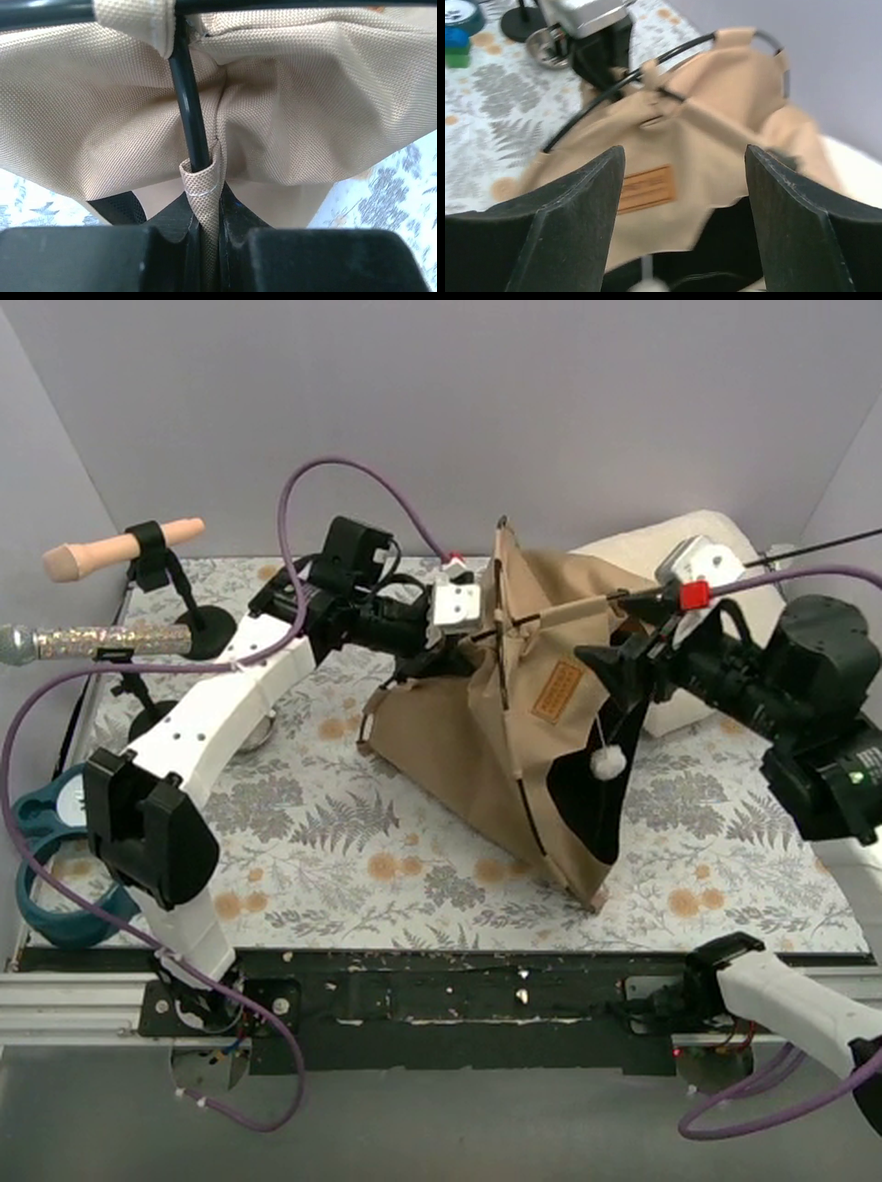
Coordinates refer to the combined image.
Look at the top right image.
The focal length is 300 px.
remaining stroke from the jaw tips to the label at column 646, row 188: 2.7 cm.
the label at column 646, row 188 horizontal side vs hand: Left.
